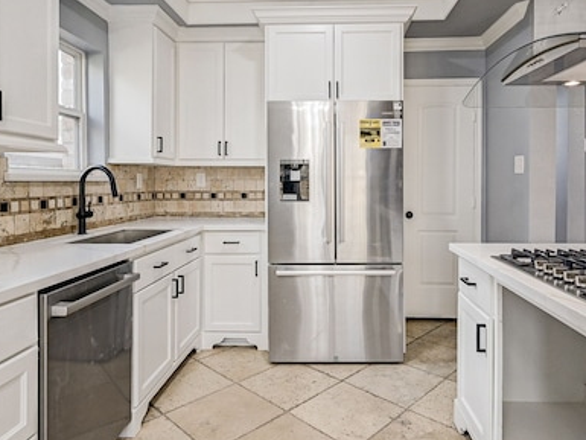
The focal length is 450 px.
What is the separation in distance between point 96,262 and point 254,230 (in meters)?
1.57

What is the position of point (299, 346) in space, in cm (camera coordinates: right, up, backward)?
(3, -86, -308)

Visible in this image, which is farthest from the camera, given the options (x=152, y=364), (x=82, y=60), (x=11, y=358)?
(x=82, y=60)

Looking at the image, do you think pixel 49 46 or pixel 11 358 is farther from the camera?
pixel 49 46

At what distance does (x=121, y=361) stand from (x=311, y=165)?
170cm

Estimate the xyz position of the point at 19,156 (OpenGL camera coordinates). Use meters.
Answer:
(-1.44, 0.34, -2.27)

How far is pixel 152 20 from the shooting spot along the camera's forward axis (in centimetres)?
304

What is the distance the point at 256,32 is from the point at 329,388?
104 inches

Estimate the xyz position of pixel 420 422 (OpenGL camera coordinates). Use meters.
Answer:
(0.64, -1.02, -2.33)

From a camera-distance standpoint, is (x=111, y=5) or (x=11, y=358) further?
(x=111, y=5)

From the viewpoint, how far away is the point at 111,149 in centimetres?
307

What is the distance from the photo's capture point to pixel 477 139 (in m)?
3.96

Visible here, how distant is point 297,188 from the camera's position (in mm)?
3023

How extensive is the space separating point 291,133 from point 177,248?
1.07 m

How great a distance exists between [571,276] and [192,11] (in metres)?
3.06

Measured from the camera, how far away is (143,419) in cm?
228

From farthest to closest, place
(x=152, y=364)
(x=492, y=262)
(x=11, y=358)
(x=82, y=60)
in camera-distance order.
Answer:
(x=82, y=60)
(x=152, y=364)
(x=492, y=262)
(x=11, y=358)

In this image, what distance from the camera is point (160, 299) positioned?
2451 millimetres

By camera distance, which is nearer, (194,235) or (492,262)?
(492,262)

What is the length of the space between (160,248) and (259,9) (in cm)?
175

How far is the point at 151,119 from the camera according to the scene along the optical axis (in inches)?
121

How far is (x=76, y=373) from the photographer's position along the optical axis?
1.61 m

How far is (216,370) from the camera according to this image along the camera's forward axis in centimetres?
292
